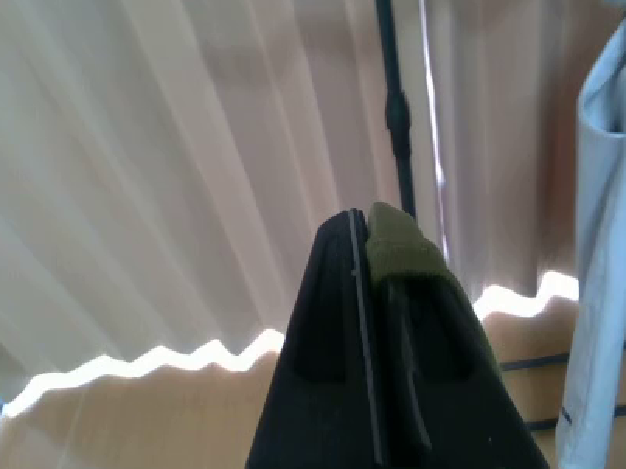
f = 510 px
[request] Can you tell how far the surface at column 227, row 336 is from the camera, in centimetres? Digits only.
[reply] 141.7
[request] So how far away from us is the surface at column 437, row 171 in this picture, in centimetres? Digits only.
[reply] 107.1
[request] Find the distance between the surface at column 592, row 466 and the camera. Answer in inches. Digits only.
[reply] 34.1
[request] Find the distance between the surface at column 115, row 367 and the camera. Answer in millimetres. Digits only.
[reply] 1492
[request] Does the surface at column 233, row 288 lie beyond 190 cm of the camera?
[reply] Nope
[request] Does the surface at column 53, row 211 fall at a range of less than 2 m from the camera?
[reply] Yep
